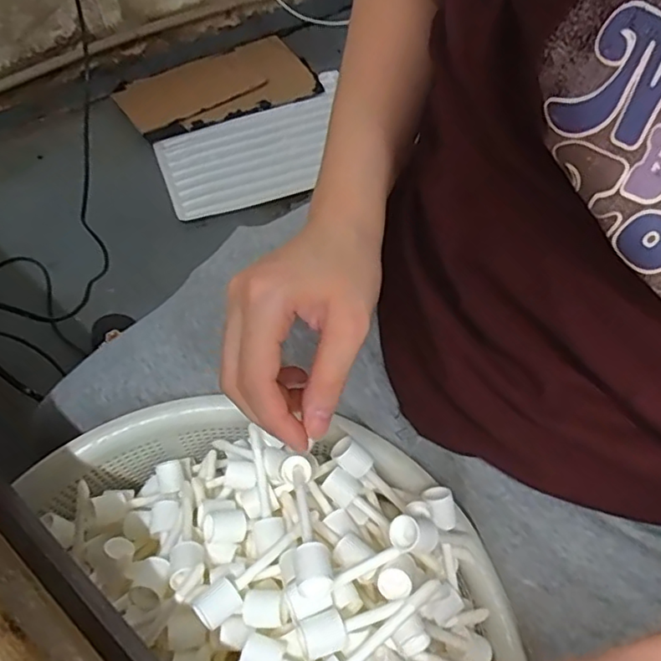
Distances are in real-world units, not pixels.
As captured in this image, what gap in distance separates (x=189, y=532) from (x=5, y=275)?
0.975 metres

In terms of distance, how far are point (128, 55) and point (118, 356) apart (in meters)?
1.170

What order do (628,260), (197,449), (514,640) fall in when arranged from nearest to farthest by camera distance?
(628,260) < (514,640) < (197,449)

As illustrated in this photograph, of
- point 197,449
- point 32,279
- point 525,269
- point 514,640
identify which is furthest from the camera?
point 32,279

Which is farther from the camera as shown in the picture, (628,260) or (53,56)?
(53,56)

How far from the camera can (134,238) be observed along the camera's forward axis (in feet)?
3.617

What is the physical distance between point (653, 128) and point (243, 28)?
145.9 centimetres

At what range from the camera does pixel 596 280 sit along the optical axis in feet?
0.822

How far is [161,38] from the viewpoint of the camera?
1.372m

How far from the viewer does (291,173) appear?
126.5 cm

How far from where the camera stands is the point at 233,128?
1.328 m

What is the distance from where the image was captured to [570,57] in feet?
0.614

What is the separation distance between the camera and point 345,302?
28.5cm

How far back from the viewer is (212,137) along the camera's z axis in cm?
131.3

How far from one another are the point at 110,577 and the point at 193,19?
1.364 m

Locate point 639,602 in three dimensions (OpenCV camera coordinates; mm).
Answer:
(161, 141, 305)

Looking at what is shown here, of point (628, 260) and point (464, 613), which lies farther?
point (464, 613)

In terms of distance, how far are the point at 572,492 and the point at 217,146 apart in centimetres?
118.5

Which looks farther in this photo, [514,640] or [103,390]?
[103,390]

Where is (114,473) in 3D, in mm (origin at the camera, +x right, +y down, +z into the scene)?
(-154, 102, 417)

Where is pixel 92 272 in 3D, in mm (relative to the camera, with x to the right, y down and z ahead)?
(-474, -116, 1168)

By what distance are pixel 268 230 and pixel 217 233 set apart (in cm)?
79.5

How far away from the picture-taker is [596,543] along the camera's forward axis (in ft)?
1.035
